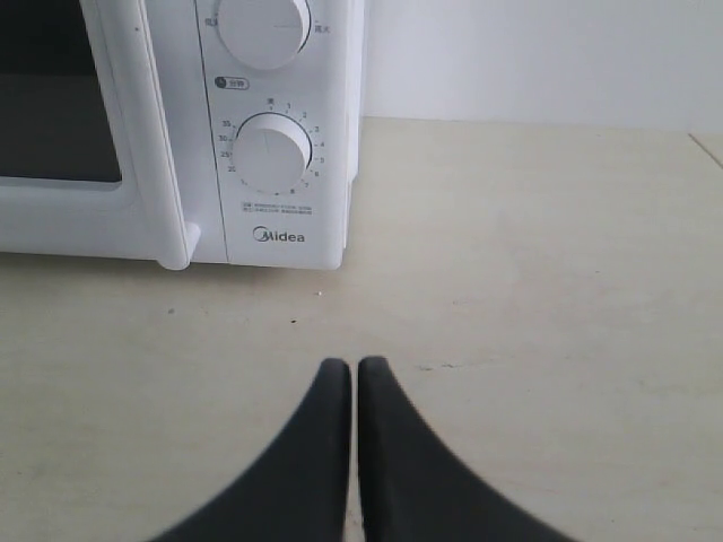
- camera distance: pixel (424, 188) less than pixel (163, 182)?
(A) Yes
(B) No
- (B)
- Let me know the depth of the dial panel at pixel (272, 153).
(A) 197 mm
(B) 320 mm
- (B)
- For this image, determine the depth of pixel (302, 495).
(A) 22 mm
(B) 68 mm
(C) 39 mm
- (B)
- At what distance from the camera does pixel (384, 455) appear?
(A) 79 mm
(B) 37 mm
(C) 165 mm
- (A)
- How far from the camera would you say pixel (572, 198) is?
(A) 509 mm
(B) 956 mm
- (A)
